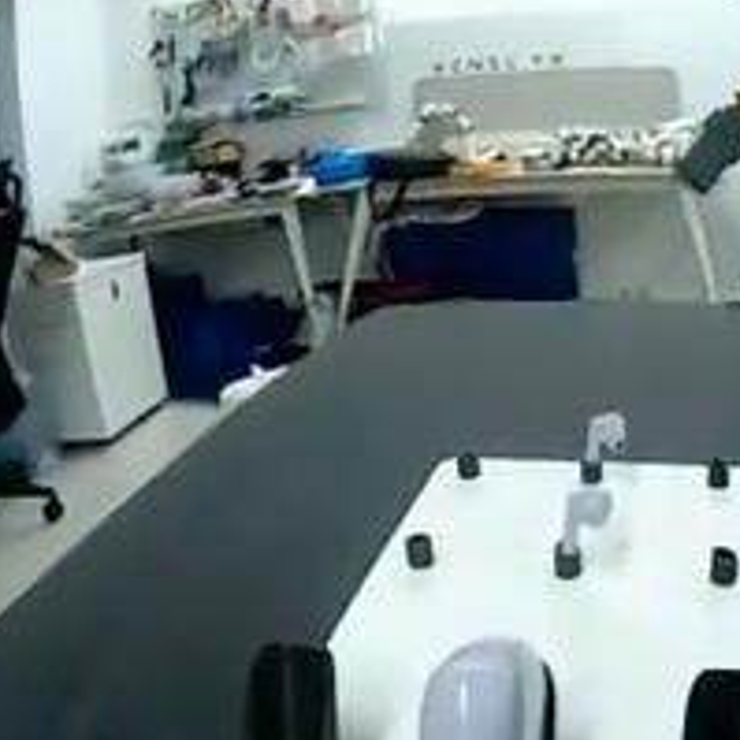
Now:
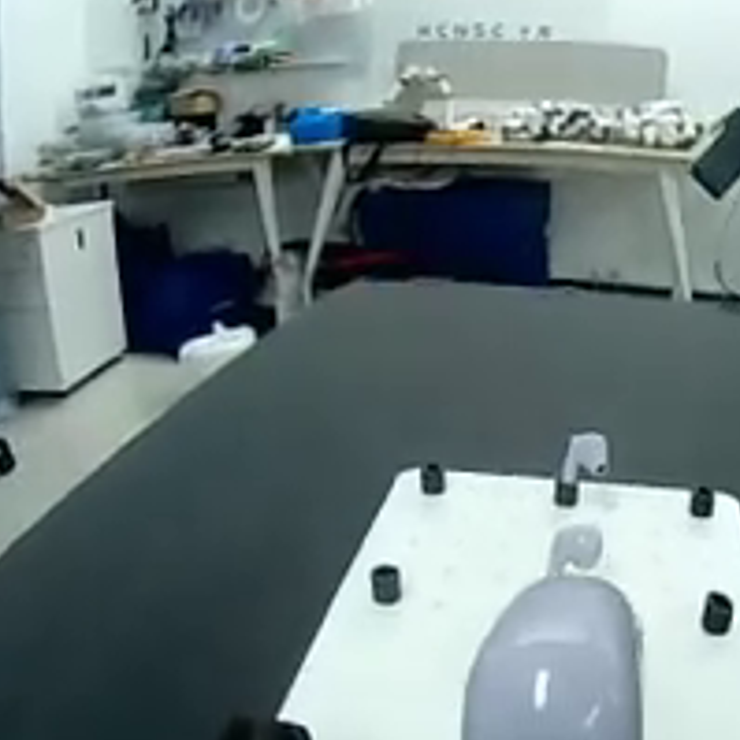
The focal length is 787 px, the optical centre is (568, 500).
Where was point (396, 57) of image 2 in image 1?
[413, 95]
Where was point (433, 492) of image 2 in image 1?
[469, 477]
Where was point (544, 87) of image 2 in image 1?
[561, 114]
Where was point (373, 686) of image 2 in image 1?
[405, 634]
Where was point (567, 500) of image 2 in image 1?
[592, 478]
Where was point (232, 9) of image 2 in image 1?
[248, 58]
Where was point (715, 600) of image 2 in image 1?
[721, 555]
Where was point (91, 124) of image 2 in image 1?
[116, 178]
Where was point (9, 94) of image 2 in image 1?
[34, 153]
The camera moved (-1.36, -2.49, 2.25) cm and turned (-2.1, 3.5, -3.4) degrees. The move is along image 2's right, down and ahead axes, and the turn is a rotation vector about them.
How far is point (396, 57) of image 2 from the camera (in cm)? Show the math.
Same point in image 1: (413, 95)
Lens distortion: too large to triangulate
Estimated depth ≈ 270.1 cm
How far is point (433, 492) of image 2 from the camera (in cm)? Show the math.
Same point in image 1: (469, 477)
Lens distortion: small
With the camera's turn undone = (469, 477) rotated by (2.1, -3.5, 3.4) degrees = (422, 440)
Shift in y = 440 - 492 = -52 px
Pixels from centre = 440 - 500 = -60 px
Depth = (focal length * move down - pixels from centre * move ahead) / shift = (787 * (-2.49) - (-60) * 2.25) / (-52) = (-1959.63 - (-135)) / (-52) = -1824.63 / (-52) = 35.1 cm
